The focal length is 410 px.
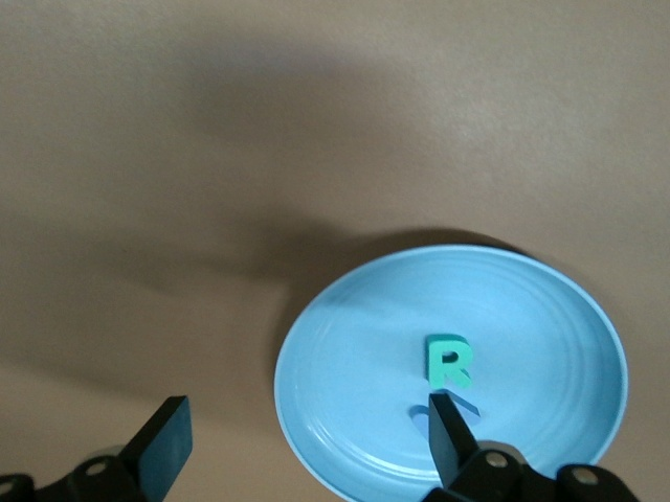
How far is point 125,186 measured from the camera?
8.96 inches

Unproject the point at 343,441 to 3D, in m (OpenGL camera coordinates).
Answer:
(0.004, -0.126, -0.268)

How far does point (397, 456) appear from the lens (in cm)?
27.1

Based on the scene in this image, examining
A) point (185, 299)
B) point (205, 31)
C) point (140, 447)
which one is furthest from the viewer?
point (185, 299)

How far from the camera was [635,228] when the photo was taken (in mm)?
213

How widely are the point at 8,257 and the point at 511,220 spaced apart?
0.300 meters

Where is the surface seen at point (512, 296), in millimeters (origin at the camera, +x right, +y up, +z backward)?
(99, -25, -227)

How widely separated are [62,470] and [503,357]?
1.103ft

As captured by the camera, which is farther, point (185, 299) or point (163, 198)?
point (185, 299)

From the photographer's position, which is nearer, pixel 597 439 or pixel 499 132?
pixel 499 132

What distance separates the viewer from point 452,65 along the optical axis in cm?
19.4

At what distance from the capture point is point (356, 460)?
0.888 feet

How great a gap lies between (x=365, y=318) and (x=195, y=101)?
15.1cm

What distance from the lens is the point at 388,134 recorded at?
0.207 m

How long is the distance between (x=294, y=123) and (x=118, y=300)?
157mm

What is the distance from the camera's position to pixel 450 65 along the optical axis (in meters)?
0.194

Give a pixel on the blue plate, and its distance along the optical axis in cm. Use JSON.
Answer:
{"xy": [357, 388], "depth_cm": 25.6}

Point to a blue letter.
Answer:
(422, 419)

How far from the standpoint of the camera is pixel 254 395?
271 mm
